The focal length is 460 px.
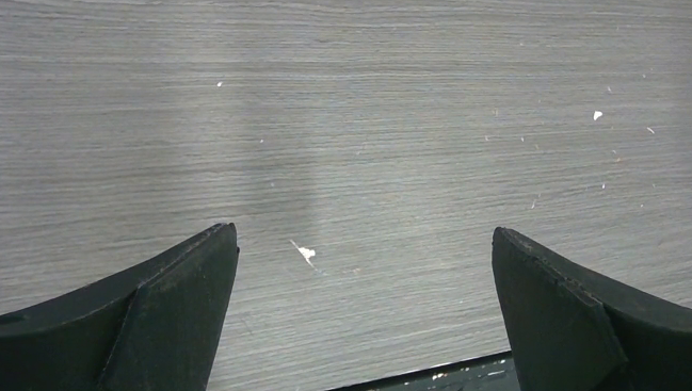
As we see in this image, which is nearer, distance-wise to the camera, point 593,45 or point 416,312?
point 416,312

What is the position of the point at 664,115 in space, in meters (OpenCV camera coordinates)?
(0.299, -0.075, 0.410)

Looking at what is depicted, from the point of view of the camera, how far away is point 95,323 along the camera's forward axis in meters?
0.076

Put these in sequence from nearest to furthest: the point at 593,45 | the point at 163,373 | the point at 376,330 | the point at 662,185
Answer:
the point at 163,373 < the point at 376,330 < the point at 593,45 < the point at 662,185

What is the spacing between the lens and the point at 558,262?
105mm

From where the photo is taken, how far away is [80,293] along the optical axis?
0.303 ft

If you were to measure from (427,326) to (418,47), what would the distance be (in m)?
0.212

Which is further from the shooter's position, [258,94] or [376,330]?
[376,330]

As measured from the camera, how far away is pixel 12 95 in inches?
10.76

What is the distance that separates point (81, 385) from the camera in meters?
0.073

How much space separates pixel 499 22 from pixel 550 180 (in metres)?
0.137

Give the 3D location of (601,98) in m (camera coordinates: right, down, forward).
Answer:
(0.226, -0.085, 0.389)

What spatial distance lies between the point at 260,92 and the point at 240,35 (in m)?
0.039

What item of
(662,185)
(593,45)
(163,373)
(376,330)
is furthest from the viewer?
(662,185)

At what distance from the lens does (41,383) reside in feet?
0.211

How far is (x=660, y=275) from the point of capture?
0.418m

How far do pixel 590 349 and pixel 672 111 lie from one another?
43.6 centimetres

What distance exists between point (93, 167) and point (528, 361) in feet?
0.885

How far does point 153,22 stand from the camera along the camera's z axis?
0.291m

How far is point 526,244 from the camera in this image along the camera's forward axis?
4.71 inches

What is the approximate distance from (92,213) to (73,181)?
22 millimetres

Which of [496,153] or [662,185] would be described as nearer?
[496,153]

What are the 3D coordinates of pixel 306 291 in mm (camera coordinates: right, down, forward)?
(-27, 67, 327)
